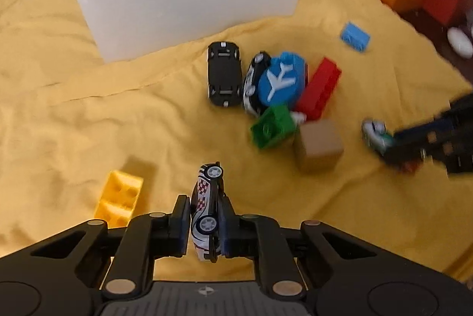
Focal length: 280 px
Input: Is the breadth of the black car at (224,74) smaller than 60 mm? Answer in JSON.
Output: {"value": true}
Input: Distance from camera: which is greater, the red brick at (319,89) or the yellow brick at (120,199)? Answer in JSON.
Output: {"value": "red brick"}
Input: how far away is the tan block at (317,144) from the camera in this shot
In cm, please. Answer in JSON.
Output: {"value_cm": 19.1}
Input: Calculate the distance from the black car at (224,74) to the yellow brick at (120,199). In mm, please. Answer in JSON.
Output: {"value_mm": 136}
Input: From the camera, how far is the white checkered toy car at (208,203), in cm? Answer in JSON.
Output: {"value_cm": 13.5}
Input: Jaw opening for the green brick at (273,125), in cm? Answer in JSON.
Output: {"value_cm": 2.5}
